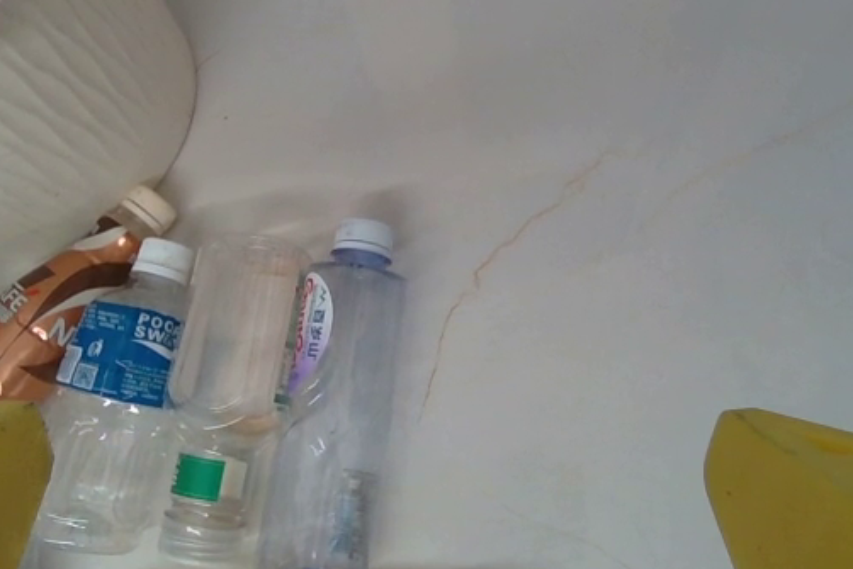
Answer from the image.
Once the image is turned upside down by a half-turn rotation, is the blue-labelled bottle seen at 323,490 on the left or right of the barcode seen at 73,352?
left

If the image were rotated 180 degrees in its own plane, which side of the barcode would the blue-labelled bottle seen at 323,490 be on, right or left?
left

